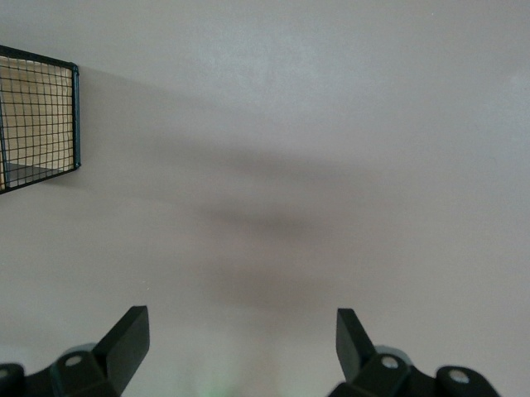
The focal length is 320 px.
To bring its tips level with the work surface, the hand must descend 14in.
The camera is 20in above the work surface.
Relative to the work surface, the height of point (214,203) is 0in.
